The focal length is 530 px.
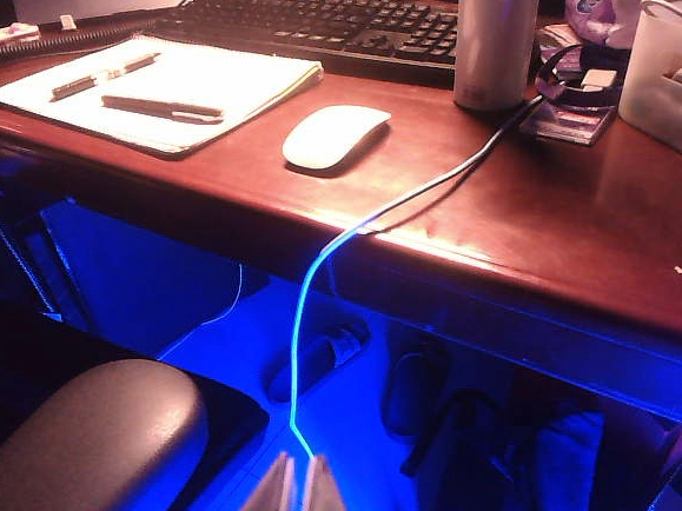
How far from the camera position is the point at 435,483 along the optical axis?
103.8 cm

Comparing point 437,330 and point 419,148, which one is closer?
point 437,330

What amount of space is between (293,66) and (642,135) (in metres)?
0.352

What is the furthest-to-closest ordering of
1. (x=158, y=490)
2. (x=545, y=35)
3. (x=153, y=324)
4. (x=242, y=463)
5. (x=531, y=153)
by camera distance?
(x=153, y=324), (x=545, y=35), (x=242, y=463), (x=531, y=153), (x=158, y=490)

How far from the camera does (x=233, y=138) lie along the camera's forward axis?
18.71 inches

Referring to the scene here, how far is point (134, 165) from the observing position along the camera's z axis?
1.471ft

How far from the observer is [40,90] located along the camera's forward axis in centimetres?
58.5

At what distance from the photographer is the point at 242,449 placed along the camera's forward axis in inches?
20.44

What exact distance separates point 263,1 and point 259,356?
83.7 centimetres

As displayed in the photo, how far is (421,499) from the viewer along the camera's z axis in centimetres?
102.0

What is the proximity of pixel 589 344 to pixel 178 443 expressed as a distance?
25.2 centimetres

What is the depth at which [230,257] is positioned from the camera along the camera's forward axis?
16.53 inches

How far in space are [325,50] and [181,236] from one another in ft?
0.957

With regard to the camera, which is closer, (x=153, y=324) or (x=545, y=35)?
(x=545, y=35)

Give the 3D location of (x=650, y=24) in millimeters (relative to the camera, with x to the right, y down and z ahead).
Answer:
(234, -175, 398)

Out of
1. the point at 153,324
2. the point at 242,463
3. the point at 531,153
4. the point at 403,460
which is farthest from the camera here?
the point at 153,324

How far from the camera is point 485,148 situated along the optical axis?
0.423m

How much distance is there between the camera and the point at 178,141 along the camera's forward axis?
464 mm

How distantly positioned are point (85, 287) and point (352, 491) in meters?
0.683

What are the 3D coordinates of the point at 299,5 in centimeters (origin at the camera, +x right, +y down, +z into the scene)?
(-5.4, -32.6, 69.7)

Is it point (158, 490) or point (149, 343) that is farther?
point (149, 343)

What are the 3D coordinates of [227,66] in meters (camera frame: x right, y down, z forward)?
(-0.127, -0.213, 0.603)

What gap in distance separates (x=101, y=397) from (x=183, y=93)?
32.0 centimetres
